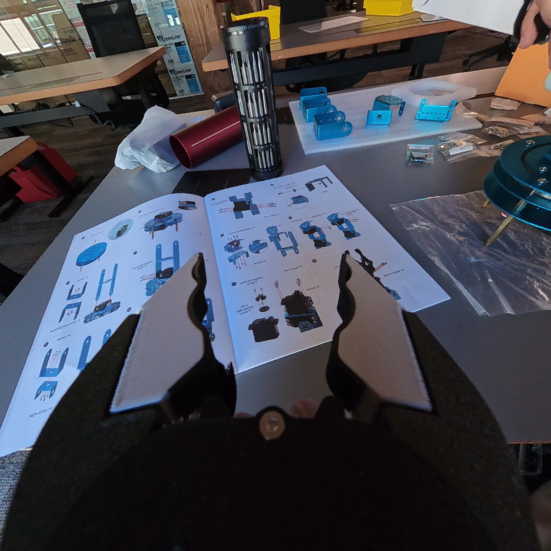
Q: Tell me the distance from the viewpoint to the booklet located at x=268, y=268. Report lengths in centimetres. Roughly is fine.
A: 27
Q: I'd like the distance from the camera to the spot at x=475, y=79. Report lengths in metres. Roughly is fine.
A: 0.55
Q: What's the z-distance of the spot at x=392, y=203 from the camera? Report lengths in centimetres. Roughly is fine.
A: 31
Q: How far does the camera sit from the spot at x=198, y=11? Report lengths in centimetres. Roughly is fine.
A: 179
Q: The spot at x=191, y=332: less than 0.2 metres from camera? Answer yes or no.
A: Yes
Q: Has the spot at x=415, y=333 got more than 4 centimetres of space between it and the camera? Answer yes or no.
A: Yes
